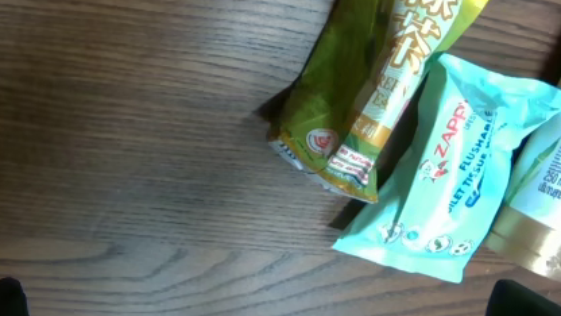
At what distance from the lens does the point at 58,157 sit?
22.1 centimetres

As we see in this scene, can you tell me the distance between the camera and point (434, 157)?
0.718ft

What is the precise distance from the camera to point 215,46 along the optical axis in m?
0.218

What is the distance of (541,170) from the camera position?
233mm

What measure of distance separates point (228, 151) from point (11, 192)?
0.385ft

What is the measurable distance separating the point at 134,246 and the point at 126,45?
0.111 m

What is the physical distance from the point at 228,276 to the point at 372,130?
13.5 cm

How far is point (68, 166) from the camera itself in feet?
0.733

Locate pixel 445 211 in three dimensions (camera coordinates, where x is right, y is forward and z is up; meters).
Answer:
(0.084, 0.232, -0.027)

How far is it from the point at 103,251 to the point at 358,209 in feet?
0.484

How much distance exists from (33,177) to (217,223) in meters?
0.102

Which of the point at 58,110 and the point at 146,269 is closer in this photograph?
the point at 58,110

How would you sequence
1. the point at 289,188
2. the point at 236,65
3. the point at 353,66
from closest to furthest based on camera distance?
the point at 353,66 < the point at 236,65 < the point at 289,188

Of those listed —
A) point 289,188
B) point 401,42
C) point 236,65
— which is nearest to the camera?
point 401,42

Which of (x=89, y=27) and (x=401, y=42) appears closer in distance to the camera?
(x=401, y=42)

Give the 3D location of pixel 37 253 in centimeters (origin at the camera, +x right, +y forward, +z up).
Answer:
(-13.6, 23.5, -5.3)

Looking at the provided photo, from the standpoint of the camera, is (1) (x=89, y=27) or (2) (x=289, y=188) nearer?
(1) (x=89, y=27)

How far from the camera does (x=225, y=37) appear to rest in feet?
0.713

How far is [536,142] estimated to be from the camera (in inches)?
9.38

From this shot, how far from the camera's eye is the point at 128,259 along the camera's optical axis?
0.805 feet

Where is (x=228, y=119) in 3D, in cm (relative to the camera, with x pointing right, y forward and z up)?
(-2.8, 23.0, 2.0)

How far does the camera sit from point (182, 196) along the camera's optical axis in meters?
0.239

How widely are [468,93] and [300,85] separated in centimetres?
8.0
